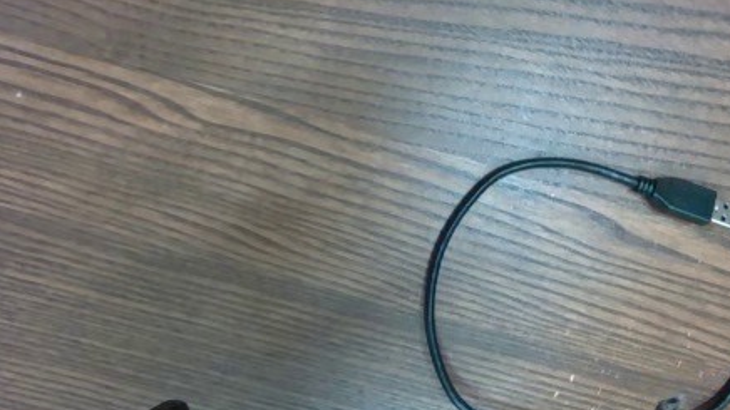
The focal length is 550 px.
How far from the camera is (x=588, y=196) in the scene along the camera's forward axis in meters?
0.240

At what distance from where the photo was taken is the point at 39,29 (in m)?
0.247

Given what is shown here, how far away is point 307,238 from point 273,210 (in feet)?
0.063

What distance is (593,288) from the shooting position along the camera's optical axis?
24.2 centimetres

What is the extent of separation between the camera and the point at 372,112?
24.3 cm

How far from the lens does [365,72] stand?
24.2cm

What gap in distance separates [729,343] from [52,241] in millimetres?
315

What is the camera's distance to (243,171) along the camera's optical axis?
0.807 feet

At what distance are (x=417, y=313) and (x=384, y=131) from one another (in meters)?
0.083

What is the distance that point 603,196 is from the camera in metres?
0.240

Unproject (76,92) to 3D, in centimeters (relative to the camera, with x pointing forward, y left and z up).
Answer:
(24.8, 12.1, 4.7)

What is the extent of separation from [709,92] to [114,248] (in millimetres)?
276

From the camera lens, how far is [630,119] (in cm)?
23.8

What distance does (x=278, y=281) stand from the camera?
9.74 inches

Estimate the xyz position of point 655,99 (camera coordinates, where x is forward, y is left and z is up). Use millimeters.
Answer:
(237, -132, 48)

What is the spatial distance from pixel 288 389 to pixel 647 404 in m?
0.171

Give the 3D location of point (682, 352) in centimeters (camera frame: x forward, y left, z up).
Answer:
(24.1, -15.3, -7.1)

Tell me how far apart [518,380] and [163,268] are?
0.169m
